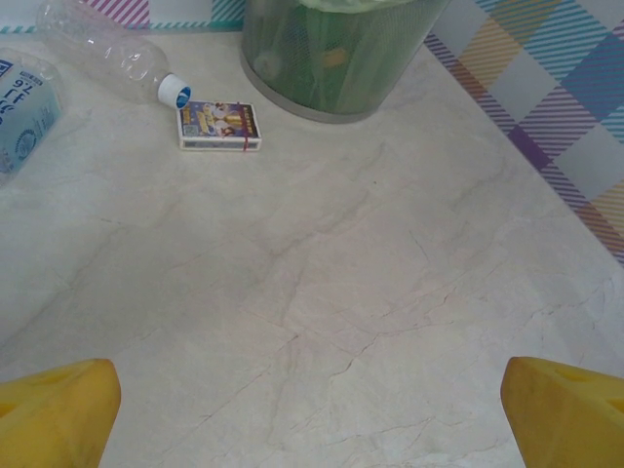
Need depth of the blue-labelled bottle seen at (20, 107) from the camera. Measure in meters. about 0.315 m
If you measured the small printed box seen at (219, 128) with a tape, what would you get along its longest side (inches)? about 3.4 in
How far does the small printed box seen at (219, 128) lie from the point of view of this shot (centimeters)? about 41.6 cm
